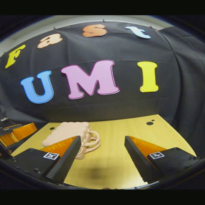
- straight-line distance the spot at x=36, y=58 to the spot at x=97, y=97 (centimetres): 67
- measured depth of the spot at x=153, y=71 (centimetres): 56
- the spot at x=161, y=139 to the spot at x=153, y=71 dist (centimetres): 54
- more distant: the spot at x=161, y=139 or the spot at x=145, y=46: spot at x=145, y=46
